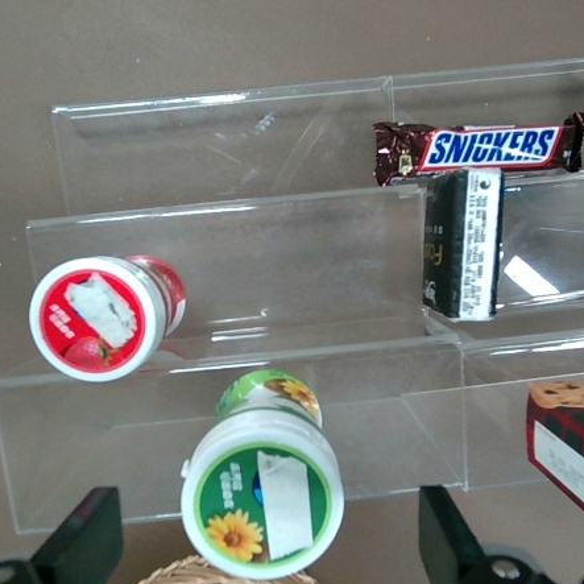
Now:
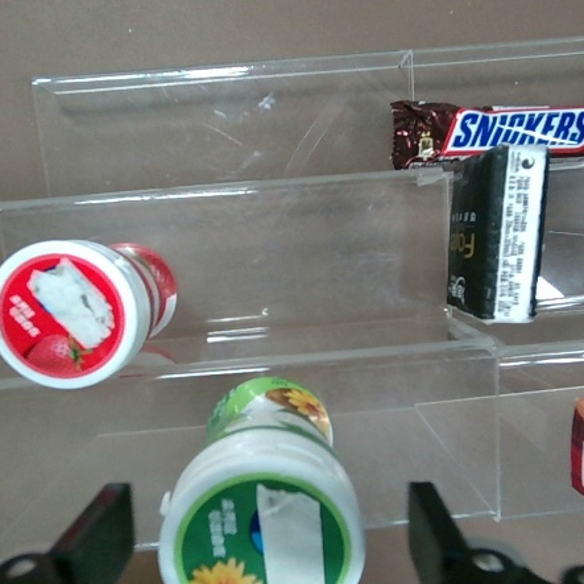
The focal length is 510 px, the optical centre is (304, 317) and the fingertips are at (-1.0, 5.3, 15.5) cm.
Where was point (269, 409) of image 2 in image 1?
[267, 395]
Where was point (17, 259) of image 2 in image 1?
[55, 273]
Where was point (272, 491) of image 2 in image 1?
[269, 456]
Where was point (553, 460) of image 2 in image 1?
[514, 439]
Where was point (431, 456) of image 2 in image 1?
[407, 436]
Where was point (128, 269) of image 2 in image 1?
[147, 280]
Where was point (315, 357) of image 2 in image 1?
[307, 353]
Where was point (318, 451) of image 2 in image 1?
[306, 426]
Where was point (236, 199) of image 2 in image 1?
[236, 215]
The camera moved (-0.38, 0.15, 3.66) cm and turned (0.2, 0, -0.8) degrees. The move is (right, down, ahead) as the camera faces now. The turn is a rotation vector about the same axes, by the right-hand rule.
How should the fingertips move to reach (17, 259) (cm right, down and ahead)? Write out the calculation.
In image 1: (55, 273)
Lens distortion: small
With the camera's turn undone = (55, 273) rotated by (-0.2, 0, 0.8) degrees = (56, 271)
Shift in x = 56 - 17 = 39 px
Pixels from centre = 56 - 304 = -248 px
Depth = (focal length * move right - pixels from centre * move ahead) / shift = (510 * (-0.38) - (-248) * 3.66) / 39 = (-193.8 - (-907.68)) / 39 = 713.88 / 39 = 18.3 cm
Right of the camera = (x - centre x) * depth / focal length = (17 - 304) * 18.3 / 510 = -10.3 cm
Down from the camera = (y - centre y) * depth / focal length = (259 - 317) * 18.3 / 510 = -2.1 cm
From the fingertips = (right, down, depth) - fingertips = (-10.3, -2.1, 18.3) - (-1.0, 5.3, 15.5) = (-9.3, -7.4, 2.8) cm
Is that point where the fingertips would close? no
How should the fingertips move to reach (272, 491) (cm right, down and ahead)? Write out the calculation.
In image 1: (269, 456)
Lens distortion: small
With the camera's turn undone = (269, 456) rotated by (-0.2, 0, 0.8) degrees = (267, 457)
Shift in y = 457 - 491 = -34 px
Pixels from centre = 457 - 317 = 140 px
Depth = (focal length * move down - pixels from centre * move ahead) / shift = (510 * 0.15 - 140 * 3.66) / (-34) = (76.5 - 512.4) / (-34) = -435.9 / (-34) = 12.8 cm
Right of the camera = (x - centre x) * depth / focal length = (272 - 304) * 12.8 / 510 = -0.8 cm
Down from the camera = (y - centre y) * depth / focal length = (491 - 317) * 12.8 / 510 = 4.4 cm
From the fingertips = (right, down, depth) - fingertips = (-0.8, 4.4, 12.8) - (-1.0, 5.3, 15.5) = (0.2, -0.9, -2.7) cm
Is that point where the fingertips would close? maybe
